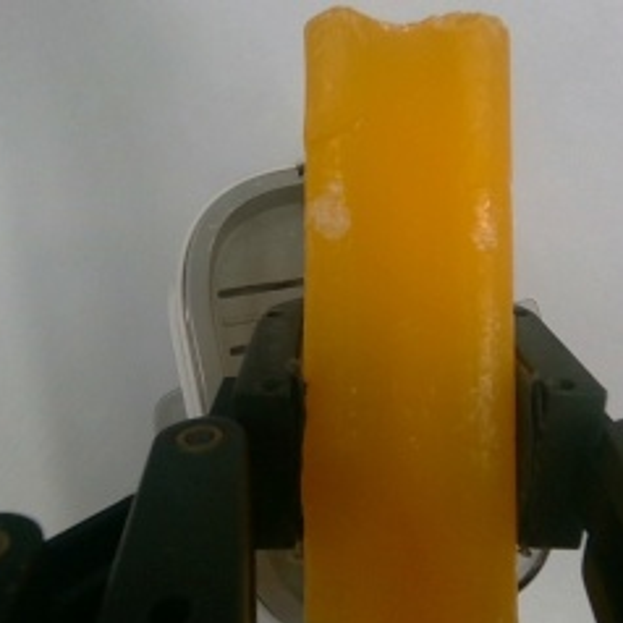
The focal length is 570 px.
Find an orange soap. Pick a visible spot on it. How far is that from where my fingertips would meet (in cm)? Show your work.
Where the fingertips would meet: pixel (389, 346), depth: about 11.2 cm
Orange soap: pixel (409, 344), depth: about 7.8 cm
Forward = object depth - fingertip depth = 7.8 - 11.2 = -3.4 cm
Right of the fingertips: about 0.0 cm
Down from the fingertips: about -0.2 cm
Total distance = sqrt(forward^2 + right^2 + down^2) = sqrt((-3.4)^2 + 0.0^2 + (-0.2)^2) = 3.4 cm
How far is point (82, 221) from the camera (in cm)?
20.2
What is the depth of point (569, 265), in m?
0.21
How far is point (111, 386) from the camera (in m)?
0.19
